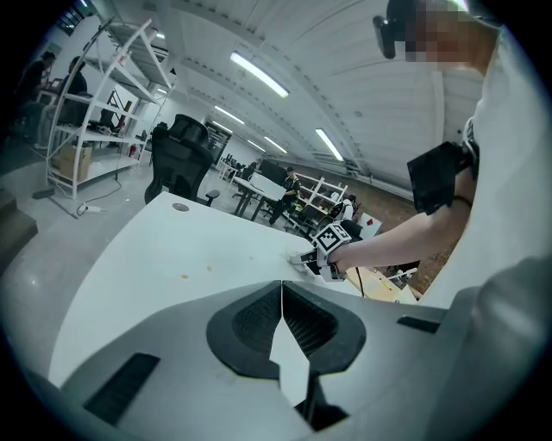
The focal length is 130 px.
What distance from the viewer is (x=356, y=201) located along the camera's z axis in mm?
3765

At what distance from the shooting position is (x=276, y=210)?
2912mm

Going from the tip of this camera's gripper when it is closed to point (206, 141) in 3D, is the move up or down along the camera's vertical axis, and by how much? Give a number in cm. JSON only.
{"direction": "up", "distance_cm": 56.1}

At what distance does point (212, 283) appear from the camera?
0.213 m

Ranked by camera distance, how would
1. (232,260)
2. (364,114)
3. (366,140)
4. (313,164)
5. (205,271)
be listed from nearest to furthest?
1. (205,271)
2. (232,260)
3. (364,114)
4. (366,140)
5. (313,164)

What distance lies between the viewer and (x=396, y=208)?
2864 millimetres

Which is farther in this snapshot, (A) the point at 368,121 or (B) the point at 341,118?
(B) the point at 341,118

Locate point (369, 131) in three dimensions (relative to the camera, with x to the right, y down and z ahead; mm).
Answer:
(1798, -1746, 2013)

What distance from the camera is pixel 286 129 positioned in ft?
12.256

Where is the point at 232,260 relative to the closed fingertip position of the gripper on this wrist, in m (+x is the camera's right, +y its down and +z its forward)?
(-0.124, 0.051, 0.195)

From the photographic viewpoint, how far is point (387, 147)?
207.1 cm

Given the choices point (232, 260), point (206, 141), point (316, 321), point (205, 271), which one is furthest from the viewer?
point (206, 141)

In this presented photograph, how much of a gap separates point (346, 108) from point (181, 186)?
2.826 m

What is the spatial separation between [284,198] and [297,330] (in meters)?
2.764

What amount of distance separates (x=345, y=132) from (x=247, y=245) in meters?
3.296

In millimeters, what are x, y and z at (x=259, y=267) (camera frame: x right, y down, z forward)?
(-54, 132, 337)

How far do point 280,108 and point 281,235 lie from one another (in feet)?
12.346

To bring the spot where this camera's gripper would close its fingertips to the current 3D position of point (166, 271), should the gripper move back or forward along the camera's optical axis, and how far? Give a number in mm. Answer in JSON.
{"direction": "forward", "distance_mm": 63}

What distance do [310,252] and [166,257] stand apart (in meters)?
0.363

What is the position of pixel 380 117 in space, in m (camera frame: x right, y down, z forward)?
(1.695, -1.695, 1.521)

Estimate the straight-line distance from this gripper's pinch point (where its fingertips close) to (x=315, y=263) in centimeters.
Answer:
32.2

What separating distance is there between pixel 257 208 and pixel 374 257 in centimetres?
257.2

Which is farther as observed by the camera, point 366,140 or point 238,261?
point 366,140

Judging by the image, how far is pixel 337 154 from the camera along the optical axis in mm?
3060

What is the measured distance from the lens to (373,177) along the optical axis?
10.628ft

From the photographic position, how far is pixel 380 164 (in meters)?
2.756

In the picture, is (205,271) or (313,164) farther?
(313,164)
